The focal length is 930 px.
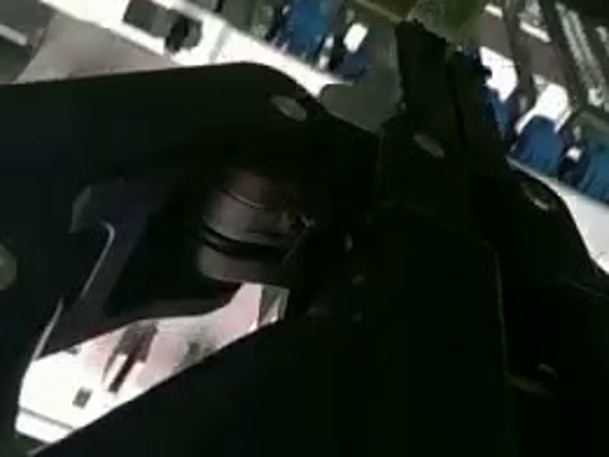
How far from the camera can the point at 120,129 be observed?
0.318 feet

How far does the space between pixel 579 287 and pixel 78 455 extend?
0.060m

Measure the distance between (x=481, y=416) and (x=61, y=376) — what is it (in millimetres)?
518

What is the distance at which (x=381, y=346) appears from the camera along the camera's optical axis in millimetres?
80

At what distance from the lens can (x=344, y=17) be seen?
27.0 centimetres

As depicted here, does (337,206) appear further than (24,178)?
Yes

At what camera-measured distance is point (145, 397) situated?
74 mm

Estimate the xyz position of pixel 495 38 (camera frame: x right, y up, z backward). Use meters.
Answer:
(0.064, 0.064, -0.302)

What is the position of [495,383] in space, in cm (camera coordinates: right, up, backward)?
(1.7, -1.3, -8.1)

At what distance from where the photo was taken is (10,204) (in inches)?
3.23

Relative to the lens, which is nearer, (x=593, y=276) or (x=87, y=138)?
(x=87, y=138)

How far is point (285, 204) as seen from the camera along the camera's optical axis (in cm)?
11.3

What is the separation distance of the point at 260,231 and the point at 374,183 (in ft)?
0.050

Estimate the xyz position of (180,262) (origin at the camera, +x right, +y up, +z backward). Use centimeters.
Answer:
(-1.4, -0.4, -11.0)

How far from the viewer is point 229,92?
11.2 centimetres

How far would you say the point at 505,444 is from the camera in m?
0.075

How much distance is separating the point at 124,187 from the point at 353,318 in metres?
0.027

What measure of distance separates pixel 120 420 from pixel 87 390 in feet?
1.702

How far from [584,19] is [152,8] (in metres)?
0.201

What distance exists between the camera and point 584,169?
0.927 feet
